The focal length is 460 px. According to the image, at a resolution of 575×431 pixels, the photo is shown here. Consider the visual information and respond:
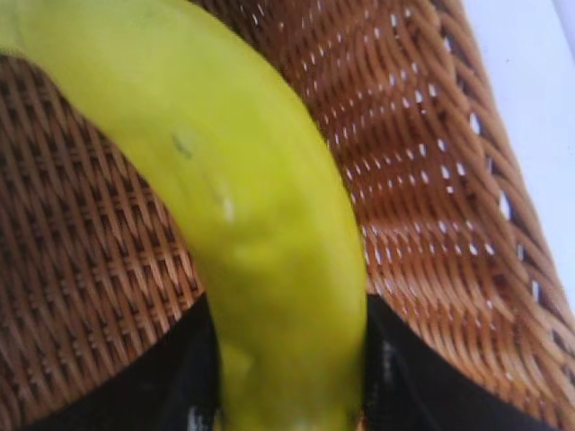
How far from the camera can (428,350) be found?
9.0cm

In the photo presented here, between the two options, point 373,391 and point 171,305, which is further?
point 171,305

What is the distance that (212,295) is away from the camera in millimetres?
92

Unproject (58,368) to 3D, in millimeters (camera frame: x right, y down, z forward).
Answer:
(-79, 56, 158)

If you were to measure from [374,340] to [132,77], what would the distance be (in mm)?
71

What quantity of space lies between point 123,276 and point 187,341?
8.5cm

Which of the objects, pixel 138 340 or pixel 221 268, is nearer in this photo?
pixel 221 268

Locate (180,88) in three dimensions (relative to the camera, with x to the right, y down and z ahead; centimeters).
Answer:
(-1.9, -2.0, 7.9)

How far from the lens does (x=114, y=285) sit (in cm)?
16.5

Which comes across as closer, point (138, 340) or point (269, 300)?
point (269, 300)

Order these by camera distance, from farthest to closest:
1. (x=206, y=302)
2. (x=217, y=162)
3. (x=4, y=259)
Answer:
1. (x=4, y=259)
2. (x=206, y=302)
3. (x=217, y=162)

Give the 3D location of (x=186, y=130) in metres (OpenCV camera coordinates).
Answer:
(-0.018, -0.013, 0.080)

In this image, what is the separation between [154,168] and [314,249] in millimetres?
33

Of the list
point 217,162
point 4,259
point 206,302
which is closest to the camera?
point 217,162

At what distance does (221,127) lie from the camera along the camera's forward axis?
0.08m

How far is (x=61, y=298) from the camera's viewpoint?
0.16 meters

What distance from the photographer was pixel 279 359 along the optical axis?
93mm

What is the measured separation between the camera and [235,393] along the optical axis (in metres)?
0.10

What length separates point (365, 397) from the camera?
0.11m

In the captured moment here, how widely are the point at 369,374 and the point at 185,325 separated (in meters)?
0.04

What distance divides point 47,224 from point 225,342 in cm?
9.7

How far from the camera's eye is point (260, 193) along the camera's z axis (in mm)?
83

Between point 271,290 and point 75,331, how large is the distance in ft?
0.35
